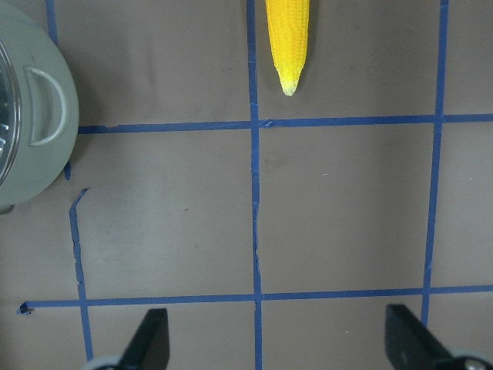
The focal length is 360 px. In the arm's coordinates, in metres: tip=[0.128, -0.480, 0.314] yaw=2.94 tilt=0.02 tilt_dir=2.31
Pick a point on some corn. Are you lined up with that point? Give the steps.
Corn: at (289, 40)
Going straight down, the gripper lands at: (255, 202)
Gap right in the image ≈ 0.040 m
Gap up in the image ≈ 0.190 m
Image right, in the arm's axes = (cos(yaw), sin(yaw)) = (cos(2.94), sin(2.94)) = (-0.980, 0.200)
Image up, in the arm's axes = (-sin(yaw), cos(yaw)) = (-0.200, -0.980)
Move = gap right × image right + gap up × image up = 0.040 × (-0.980, 0.200) + 0.190 × (-0.200, -0.980) = (-0.077, -0.178) m
Goal = tip + move = (0.128, -0.480) + (-0.077, -0.178) = (0.051, -0.658) m
Length of the move = √((-0.077)² + (-0.178)²) = 0.194 m
Lined up (within 0.02 m)? 0.194 ≥ 0.02, so no
